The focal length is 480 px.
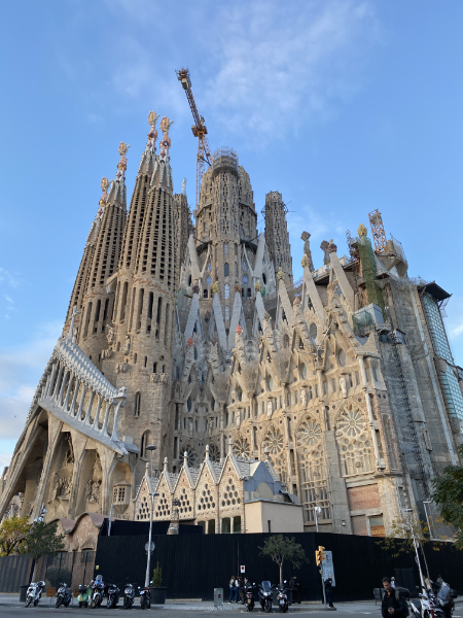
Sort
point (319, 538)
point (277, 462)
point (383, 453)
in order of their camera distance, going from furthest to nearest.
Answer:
1. point (277, 462)
2. point (383, 453)
3. point (319, 538)

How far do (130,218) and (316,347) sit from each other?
83.5 ft

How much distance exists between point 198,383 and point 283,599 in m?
31.4

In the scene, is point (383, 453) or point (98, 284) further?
point (98, 284)

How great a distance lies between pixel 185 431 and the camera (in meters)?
43.0

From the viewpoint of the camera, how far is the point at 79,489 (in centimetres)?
3656

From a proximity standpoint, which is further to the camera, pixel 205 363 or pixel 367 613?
pixel 205 363

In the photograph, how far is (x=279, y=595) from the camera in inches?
608

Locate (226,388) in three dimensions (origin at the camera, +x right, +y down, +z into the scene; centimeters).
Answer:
(-43, 744, 4481)

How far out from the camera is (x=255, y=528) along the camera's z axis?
25078 millimetres

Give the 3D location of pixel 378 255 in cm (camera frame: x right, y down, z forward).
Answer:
(1341, -485, 4394)

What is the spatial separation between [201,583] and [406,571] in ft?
30.4

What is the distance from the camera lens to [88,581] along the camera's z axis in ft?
71.9

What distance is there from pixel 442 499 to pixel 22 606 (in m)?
16.3

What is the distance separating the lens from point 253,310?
59.4 m

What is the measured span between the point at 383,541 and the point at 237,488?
8.36 meters

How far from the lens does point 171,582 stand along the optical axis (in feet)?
65.4

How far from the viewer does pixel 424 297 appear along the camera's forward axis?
41500 mm

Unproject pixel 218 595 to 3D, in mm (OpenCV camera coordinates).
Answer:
(-446, 9942, 16672)

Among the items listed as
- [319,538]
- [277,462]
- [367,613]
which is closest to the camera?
[367,613]

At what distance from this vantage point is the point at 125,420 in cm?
3856

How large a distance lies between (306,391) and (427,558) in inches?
593

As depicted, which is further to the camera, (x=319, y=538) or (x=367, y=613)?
(x=319, y=538)
